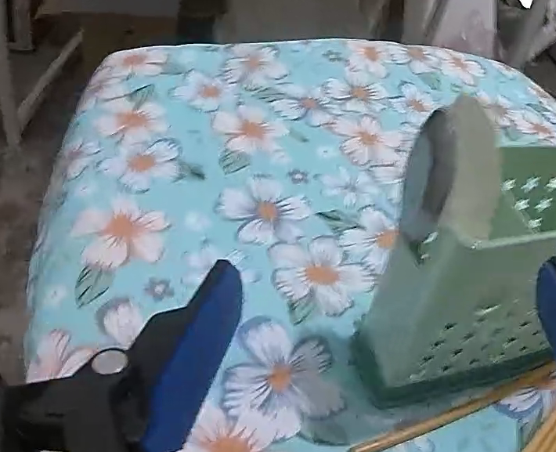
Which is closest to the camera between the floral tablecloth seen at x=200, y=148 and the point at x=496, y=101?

The floral tablecloth seen at x=200, y=148

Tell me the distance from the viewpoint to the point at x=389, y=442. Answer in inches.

9.5 in

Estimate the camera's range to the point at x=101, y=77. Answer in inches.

17.5 in

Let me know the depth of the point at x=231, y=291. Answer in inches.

4.5 in

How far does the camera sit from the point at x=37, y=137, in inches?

43.2 in

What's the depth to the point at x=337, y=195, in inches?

14.8 in

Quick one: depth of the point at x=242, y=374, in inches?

10.4 in

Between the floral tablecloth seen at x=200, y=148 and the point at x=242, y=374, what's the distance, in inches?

7.7 in

